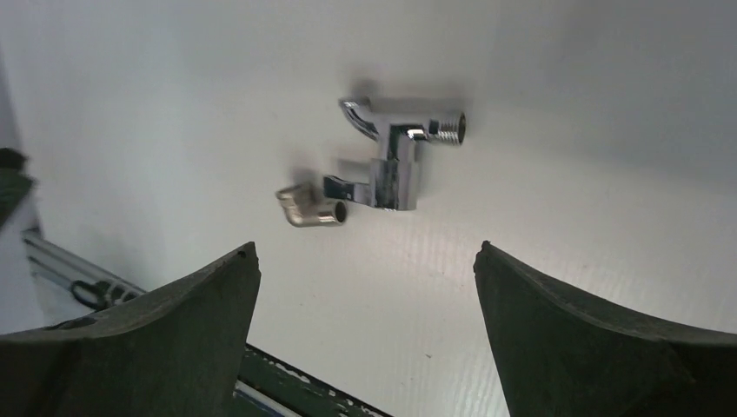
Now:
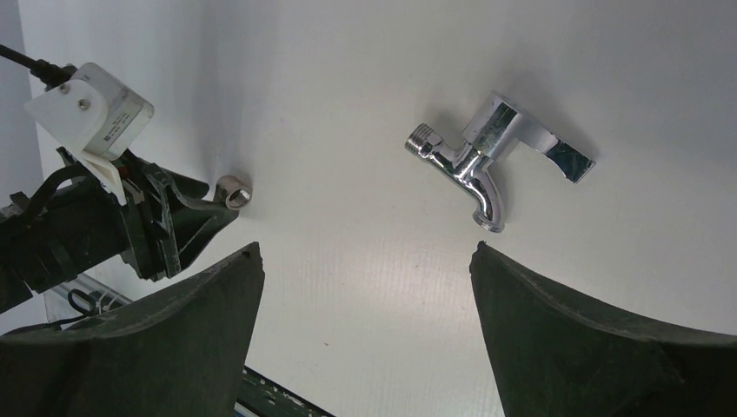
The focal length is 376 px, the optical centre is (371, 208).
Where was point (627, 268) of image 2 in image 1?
out of view
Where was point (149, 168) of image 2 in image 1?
moved
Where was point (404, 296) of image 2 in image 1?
hidden
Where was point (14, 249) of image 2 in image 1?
moved
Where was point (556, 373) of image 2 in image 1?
on the gripper
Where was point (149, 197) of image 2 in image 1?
moved
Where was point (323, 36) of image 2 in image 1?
out of view
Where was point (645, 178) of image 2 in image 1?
out of view
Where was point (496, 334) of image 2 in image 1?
on the gripper
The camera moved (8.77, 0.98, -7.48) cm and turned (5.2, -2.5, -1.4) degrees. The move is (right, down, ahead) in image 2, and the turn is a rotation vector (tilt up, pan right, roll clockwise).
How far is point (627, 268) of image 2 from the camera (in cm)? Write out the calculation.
In image 1: out of view, so can't triangulate
Estimated depth ≈ 19.8 cm
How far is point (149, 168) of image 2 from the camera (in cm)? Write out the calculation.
In image 1: it moved, so can't triangulate
Estimated depth ≈ 24.9 cm
